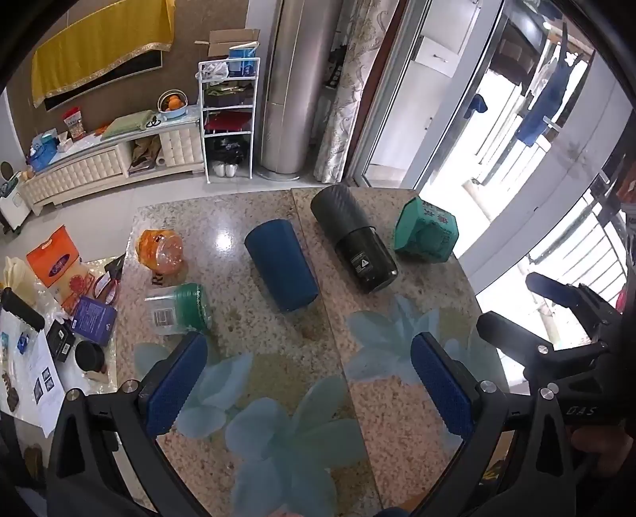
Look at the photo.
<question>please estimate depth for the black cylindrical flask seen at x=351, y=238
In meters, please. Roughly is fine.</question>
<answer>0.36 m.</answer>
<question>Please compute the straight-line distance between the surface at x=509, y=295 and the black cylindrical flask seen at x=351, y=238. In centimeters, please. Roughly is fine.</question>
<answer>177 cm.</answer>
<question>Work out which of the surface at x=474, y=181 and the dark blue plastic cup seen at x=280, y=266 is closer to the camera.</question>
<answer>The dark blue plastic cup seen at x=280, y=266.</answer>
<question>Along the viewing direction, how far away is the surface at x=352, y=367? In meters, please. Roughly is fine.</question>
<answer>0.32 m.</answer>
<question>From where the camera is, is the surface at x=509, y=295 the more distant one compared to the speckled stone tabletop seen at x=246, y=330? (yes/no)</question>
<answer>Yes.</answer>
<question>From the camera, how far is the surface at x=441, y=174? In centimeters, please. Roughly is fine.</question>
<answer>196 cm.</answer>
